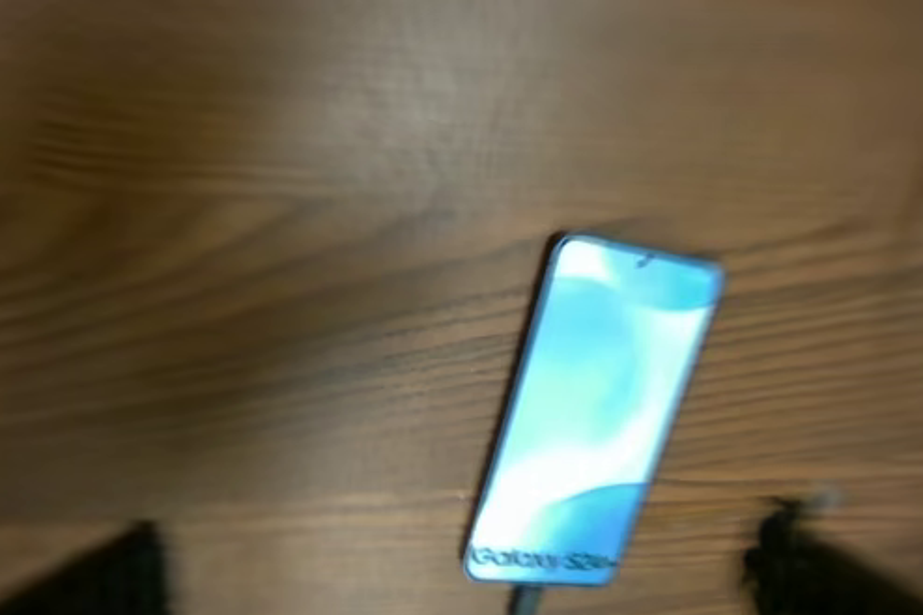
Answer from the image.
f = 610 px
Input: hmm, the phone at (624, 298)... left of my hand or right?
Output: Right.
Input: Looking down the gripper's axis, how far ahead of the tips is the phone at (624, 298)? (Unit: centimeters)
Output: About 14.7 cm.
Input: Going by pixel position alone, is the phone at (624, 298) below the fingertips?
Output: No.
